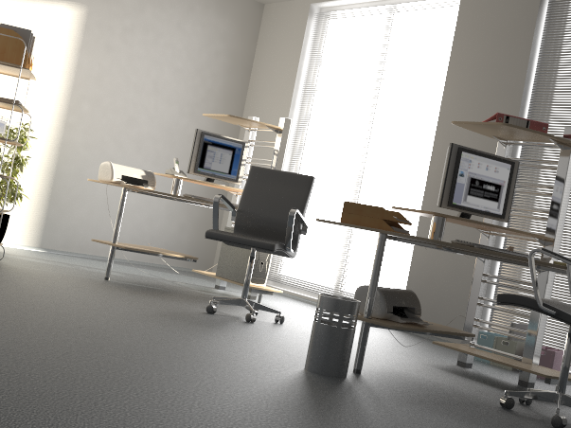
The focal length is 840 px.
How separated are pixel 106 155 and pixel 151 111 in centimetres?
66

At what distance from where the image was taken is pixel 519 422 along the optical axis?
371 cm

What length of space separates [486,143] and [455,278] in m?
1.08

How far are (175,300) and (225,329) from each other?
1.07 metres

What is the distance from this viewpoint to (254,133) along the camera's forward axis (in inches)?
295

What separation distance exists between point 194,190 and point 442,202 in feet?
14.7

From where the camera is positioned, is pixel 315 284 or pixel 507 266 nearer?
pixel 507 266

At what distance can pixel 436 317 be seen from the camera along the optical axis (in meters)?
6.61

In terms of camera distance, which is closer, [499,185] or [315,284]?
[499,185]

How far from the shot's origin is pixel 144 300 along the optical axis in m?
5.57

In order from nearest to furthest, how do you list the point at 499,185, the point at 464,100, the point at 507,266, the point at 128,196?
the point at 499,185
the point at 507,266
the point at 464,100
the point at 128,196

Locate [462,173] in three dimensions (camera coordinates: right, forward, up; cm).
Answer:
(102, 481, 23)

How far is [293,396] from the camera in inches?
132

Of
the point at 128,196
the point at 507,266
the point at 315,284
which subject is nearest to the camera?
the point at 507,266

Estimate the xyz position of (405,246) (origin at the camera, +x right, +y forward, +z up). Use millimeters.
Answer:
(1014, 7055, -275)

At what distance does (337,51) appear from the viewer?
329 inches

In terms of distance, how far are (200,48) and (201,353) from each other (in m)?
5.33

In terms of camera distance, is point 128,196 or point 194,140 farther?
point 128,196

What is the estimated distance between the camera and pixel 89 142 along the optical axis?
8055 millimetres

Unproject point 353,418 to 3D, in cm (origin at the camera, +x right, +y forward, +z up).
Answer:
(26, 315, -77)

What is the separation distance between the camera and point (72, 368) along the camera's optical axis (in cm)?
309

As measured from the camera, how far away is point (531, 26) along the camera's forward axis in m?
6.33

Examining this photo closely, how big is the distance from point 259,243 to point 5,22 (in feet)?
11.8
